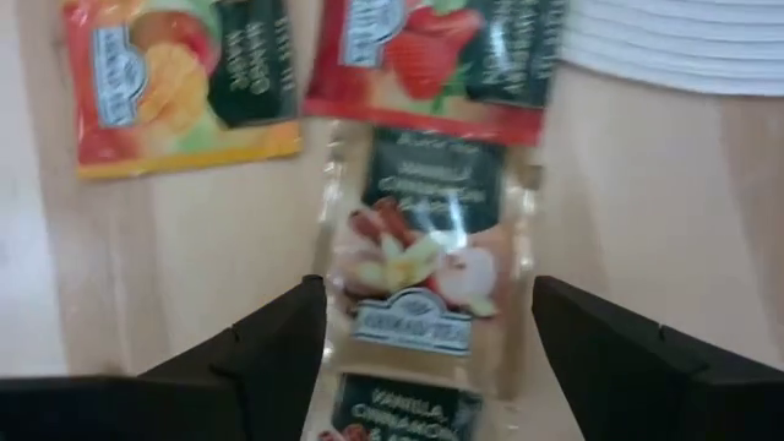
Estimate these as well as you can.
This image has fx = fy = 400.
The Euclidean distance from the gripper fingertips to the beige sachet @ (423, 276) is 0.005 metres.
